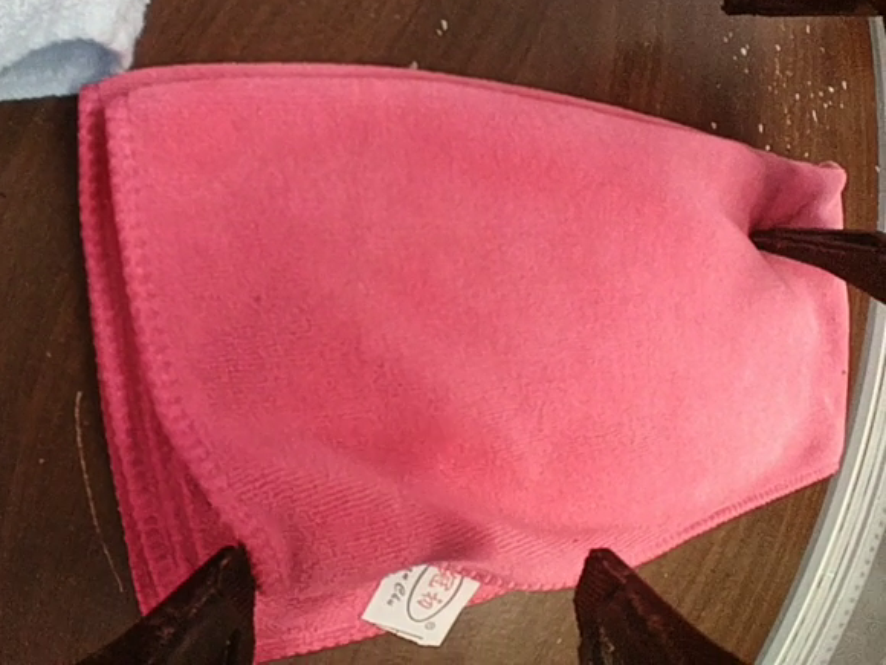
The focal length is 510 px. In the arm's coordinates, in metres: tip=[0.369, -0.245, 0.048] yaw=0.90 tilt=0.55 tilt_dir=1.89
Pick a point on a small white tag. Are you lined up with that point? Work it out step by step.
Small white tag: at (419, 603)
Where the gripper would land: (395, 552)
Offset right in the image ≈ 0.013 m
Offset up in the image ≈ -0.027 m
Image right, in the arm's axes = (cos(yaw), sin(yaw)) = (cos(0.90), sin(0.90)) = (0.622, 0.783)
Image up, in the arm's axes = (-sin(yaw), cos(yaw)) = (-0.783, 0.622)
Move = offset right * image right + offset up * image up = 0.013 * (0.622, 0.783) + (-0.027) * (-0.783, 0.622) = (0.029, -0.007) m
Target = tip + move = (0.369, -0.245) + (0.029, -0.007) = (0.398, -0.252) m
Length of the move = sqrt(0.029^2 + (-0.007)^2) = 0.030 m
Lined up (within 0.02 m)? 0.030 >= 0.02, so no
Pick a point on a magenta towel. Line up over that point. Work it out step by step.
Magenta towel: at (463, 324)
Where the gripper would land: (395, 552)
Offset right in the image ≈ 0.022 m
Offset up in the image ≈ 0.051 m
Image right, in the arm's axes = (cos(yaw), sin(yaw)) = (cos(0.90), sin(0.90)) = (0.622, 0.783)
Image up, in the arm's axes = (-sin(yaw), cos(yaw)) = (-0.783, 0.622)
Move = offset right * image right + offset up * image up = 0.022 * (0.622, 0.783) + 0.051 * (-0.783, 0.622) = (-0.026, 0.049) m
Target = tip + move = (0.369, -0.245) + (-0.026, 0.049) = (0.343, -0.196) m
Length of the move = sqrt((-0.026)^2 + 0.049^2) = 0.055 m
Lined up before the move (within 0.02 m)? 0.055 >= 0.02, so no
